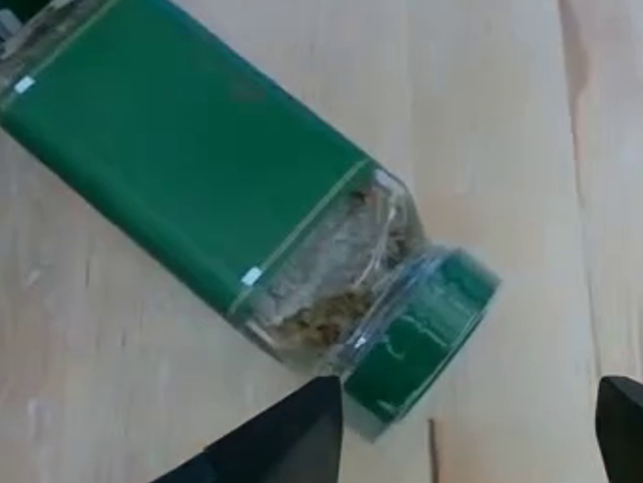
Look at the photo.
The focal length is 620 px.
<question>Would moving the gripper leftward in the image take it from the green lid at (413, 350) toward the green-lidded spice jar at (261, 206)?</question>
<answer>Yes</answer>
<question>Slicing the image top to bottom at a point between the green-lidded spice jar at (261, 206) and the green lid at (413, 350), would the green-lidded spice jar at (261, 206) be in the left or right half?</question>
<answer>Left</answer>
